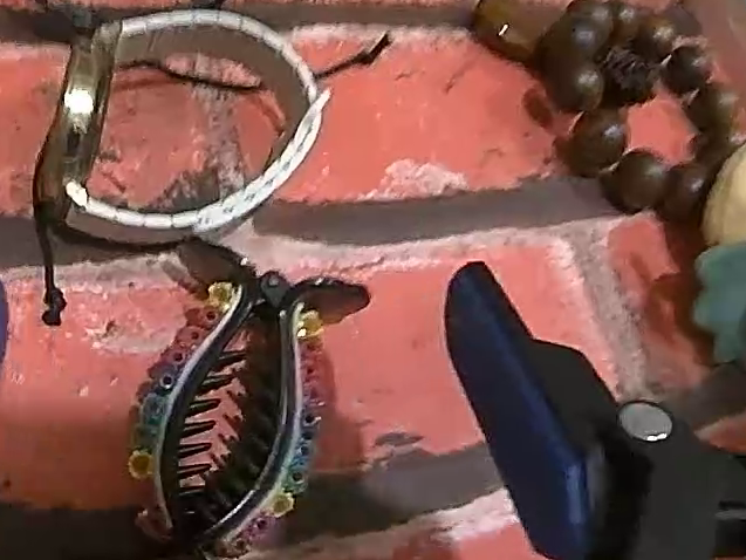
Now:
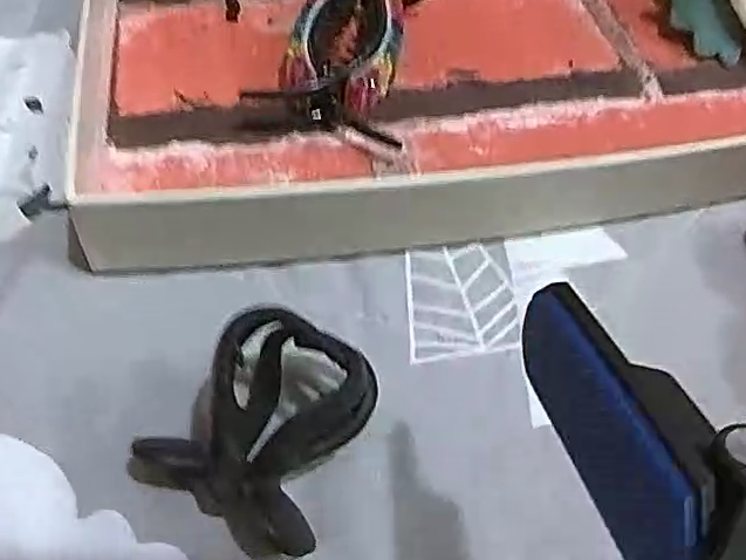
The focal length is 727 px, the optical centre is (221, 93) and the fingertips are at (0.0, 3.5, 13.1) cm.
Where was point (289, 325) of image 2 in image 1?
out of view
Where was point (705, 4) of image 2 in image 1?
[744, 291]
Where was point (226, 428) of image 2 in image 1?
out of view
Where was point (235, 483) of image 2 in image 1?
out of view
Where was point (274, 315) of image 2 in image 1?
out of view
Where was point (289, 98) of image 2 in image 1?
[132, 527]
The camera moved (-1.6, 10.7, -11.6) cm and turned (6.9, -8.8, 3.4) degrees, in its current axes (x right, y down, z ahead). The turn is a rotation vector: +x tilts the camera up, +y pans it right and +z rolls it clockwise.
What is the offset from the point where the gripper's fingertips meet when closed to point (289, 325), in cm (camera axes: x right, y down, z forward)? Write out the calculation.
Same point in image 1: out of view, so can't triangulate
Depth by eye: about 14.7 cm
Right of the camera: about 1.4 cm
Down from the camera: about 4.9 cm
From the fingertips = (right, down, depth) - fingertips = (1.4, 4.9, 14.7) - (0.0, 3.5, 13.1) = (1.4, 1.4, 1.6) cm
Is that point where the fingertips would close? maybe
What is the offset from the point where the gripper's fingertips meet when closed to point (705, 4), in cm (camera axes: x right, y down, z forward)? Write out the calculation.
Same point in image 1: (744, 291)
Lens distortion: too large to triangulate
Depth by eye: about 25.2 cm
Right of the camera: about 20.2 cm
Down from the camera: about -3.7 cm
From the fingertips = (right, down, depth) - fingertips = (20.2, -3.7, 25.2) - (0.0, 3.5, 13.1) = (20.2, -7.2, 12.1) cm
Is that point where the fingertips would close? no
